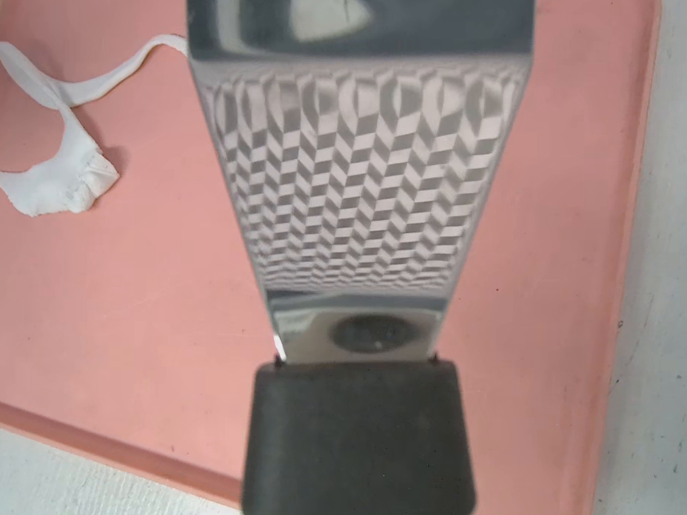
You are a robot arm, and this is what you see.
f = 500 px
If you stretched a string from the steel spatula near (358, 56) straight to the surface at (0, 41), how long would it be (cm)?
36.6 cm
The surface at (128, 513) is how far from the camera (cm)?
23.7 cm
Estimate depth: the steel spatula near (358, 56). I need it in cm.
5.2 cm
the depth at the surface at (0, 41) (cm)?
31.9 cm
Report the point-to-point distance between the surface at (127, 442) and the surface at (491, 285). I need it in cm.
19.2 cm
